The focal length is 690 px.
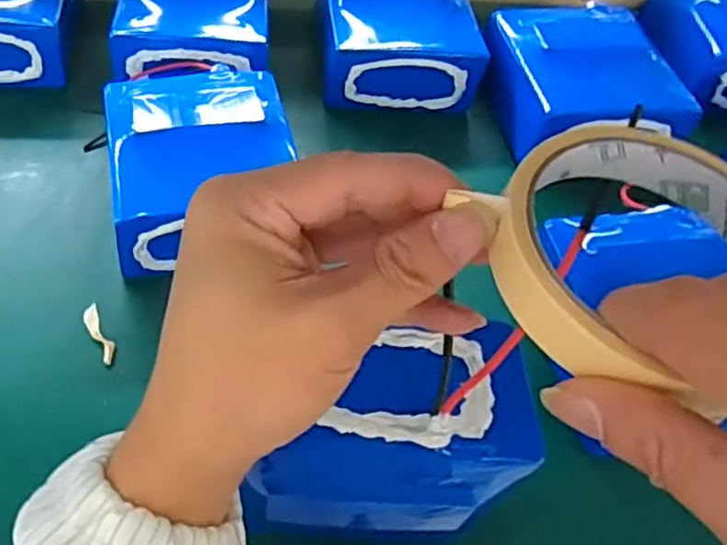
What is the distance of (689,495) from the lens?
0.599 ft

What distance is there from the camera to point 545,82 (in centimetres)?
59.9

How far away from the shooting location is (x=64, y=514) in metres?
0.209

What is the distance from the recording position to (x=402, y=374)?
347 mm

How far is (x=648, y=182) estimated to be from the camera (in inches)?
9.81

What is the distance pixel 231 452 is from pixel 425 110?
0.508m

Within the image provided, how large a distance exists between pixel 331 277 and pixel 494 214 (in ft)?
0.172

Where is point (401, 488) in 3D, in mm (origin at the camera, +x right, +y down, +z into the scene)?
(15, 99, 340)

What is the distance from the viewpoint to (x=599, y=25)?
2.079 ft

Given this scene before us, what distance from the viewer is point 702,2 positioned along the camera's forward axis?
68.8 cm

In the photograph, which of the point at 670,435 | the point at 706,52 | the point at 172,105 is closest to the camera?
the point at 670,435

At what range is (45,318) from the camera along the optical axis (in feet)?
1.572

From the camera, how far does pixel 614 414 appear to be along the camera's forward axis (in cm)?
19.2

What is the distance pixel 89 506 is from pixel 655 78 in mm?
572

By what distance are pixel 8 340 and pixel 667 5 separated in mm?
688

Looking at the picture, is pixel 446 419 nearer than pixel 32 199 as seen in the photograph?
Yes

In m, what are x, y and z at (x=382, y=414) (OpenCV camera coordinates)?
(0.007, 0.064, 0.329)

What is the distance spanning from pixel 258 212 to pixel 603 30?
53.3cm

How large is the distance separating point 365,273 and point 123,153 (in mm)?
333

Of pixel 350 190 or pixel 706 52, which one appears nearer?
pixel 350 190

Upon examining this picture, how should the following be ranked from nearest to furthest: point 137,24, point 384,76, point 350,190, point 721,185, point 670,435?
point 670,435
point 350,190
point 721,185
point 137,24
point 384,76

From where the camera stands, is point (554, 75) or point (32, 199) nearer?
point (32, 199)

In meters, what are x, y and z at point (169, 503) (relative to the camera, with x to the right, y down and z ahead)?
(-0.059, 0.070, 0.211)
